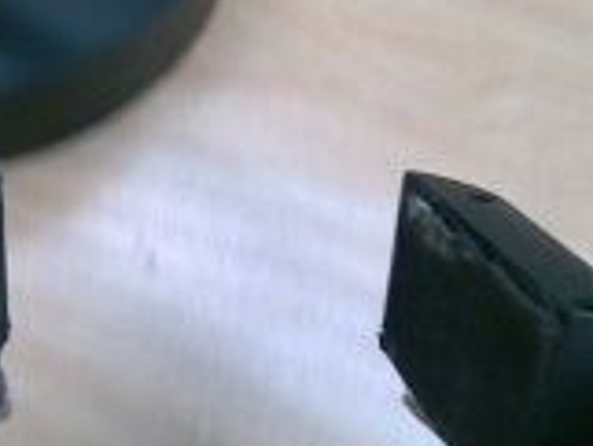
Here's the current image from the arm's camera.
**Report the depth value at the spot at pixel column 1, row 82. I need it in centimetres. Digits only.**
13.3

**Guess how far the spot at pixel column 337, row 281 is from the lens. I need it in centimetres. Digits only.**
16.6

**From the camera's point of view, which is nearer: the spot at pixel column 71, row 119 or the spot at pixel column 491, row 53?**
spot at pixel column 71, row 119

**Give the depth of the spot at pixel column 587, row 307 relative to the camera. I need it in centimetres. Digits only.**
7.8

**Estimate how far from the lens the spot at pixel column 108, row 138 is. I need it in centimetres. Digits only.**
16.6

